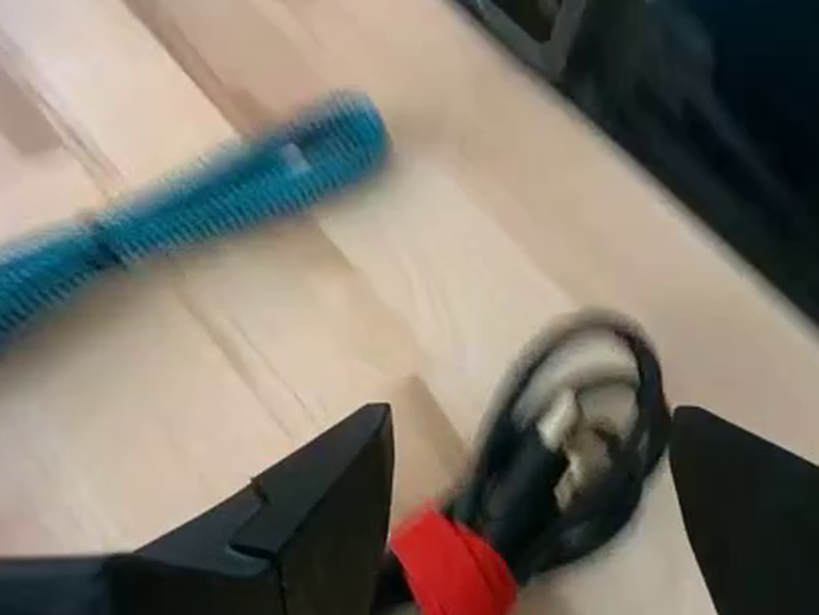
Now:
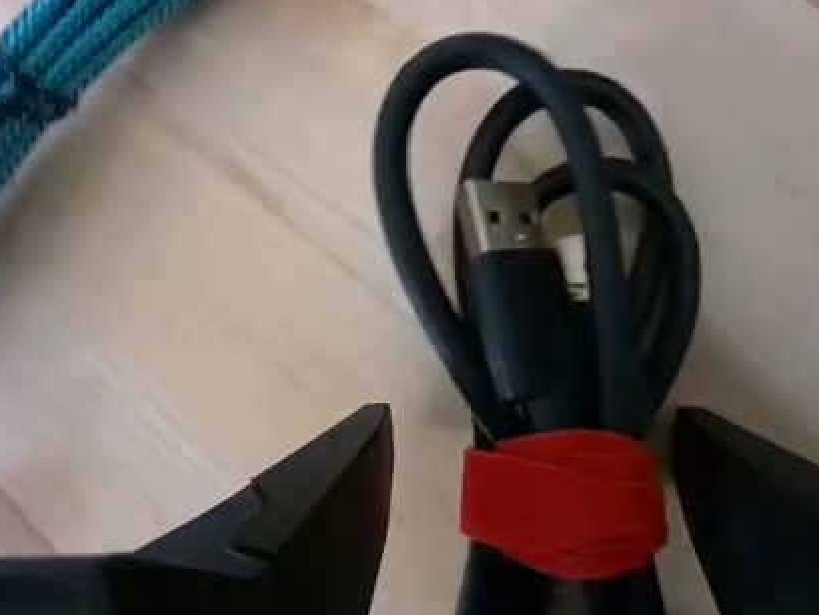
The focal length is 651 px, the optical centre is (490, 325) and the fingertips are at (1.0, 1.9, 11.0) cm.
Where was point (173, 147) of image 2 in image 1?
[183, 314]
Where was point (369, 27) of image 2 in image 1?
[347, 280]
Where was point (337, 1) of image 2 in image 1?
[327, 258]
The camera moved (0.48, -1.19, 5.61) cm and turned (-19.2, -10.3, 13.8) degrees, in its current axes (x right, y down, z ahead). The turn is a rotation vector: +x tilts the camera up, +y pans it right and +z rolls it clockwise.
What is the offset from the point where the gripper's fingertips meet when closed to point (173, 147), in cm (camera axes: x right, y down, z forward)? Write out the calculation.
In image 1: (183, 314)
Lens distortion: small
With the camera's turn undone = (183, 314) rotated by (19.2, 10.3, -13.8) degrees = (286, 157)
Disparity in x = 286 − 173 = 113 px
Pixels from centre = 286 − 490 = -204 px
Depth = (focal length × move right − pixels from centre × move ahead) / disparity = (651 × 0.48 − (-204) × 5.61) / 113 = (312.48 − (-1144.44)) / 113 = 1456.92 / 113 = 12.9 cm
Right of the camera = (x − centre x) × depth / focal length = (173 − 490) × 12.9 / 651 = -6.3 cm
Down from the camera = (y − centre y) × depth / focal length = (147 − 325) × 12.9 / 651 = -3.5 cm
Offset = (right, down, depth) − fingertips = (-6.3, -3.5, 12.9) − (1.0, 1.9, 11.0) = (-7.3, -5.4, 1.9) cm
Would closing now pinch that exact spot? no
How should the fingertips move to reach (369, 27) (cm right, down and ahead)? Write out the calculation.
In image 1: (347, 280)
Lens distortion: small
With the camera's turn undone = (347, 280) rotated by (19.2, 10.3, -13.8) degrees = (426, 77)
Disparity in x = 426 − 369 = 57 px
Pixels from centre = 426 − 490 = -64 px
Depth = (focal length × move right − pixels from centre × move ahead) / disparity = (651 × 0.48 − (-64) × 5.61) / 57 = (312.48 − (-359.04)) / 57 = 671.52 / 57 = 11.8 cm
Right of the camera = (x − centre x) × depth / focal length = (369 − 490) × 11.8 / 651 = -2.2 cm
Down from the camera = (y − centre y) × depth / focal length = (27 − 325) × 11.8 / 651 = -5.4 cm
Offset = (right, down, depth) − fingertips = (-2.2, -5.4, 11.8) − (1.0, 1.9, 11.0) = (-3.2, -7.3, 0.8) cm
Would closing now pinch that exact spot? no
